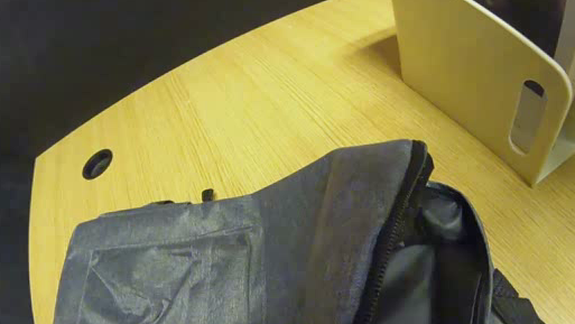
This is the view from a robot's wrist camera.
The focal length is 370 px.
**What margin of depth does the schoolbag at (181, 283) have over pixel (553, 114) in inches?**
2.4 in

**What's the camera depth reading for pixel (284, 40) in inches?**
20.2 in

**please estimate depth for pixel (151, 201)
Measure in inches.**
14.3 in

